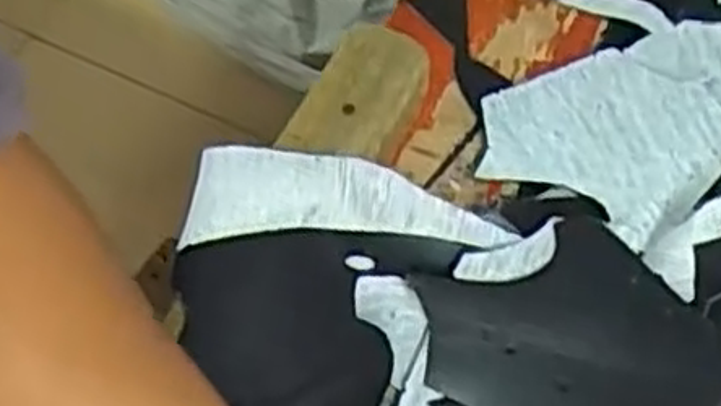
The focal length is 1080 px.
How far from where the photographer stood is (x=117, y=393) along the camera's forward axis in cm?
35.2

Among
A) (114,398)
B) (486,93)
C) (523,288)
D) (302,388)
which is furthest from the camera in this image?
(486,93)

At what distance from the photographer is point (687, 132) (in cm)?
53.8

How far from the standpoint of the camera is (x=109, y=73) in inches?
66.71

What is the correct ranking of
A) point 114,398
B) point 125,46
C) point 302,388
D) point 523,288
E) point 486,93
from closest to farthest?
point 114,398 → point 302,388 → point 523,288 → point 486,93 → point 125,46

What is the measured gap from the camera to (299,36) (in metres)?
1.44

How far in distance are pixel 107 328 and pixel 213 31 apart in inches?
49.06

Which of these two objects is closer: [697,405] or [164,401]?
[164,401]

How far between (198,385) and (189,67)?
1390mm

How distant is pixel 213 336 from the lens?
0.43 metres

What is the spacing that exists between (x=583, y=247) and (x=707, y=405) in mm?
85

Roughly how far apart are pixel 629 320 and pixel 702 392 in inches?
1.66

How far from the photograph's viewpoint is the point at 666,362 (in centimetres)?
45.6

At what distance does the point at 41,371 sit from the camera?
13.74 inches

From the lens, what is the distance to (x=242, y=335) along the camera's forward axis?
0.43 m

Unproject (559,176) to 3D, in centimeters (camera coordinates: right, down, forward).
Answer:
(9.4, -1.3, 51.4)

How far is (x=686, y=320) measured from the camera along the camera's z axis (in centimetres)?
46.8

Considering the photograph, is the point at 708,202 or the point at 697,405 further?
the point at 708,202

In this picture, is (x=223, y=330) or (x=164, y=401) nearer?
(x=164, y=401)

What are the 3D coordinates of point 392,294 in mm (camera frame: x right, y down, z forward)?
(14, 40, 472)

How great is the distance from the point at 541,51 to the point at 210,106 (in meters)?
1.14

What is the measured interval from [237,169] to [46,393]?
138 millimetres

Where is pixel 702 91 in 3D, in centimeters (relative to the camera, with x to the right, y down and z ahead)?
(17.3, -5.6, 54.9)
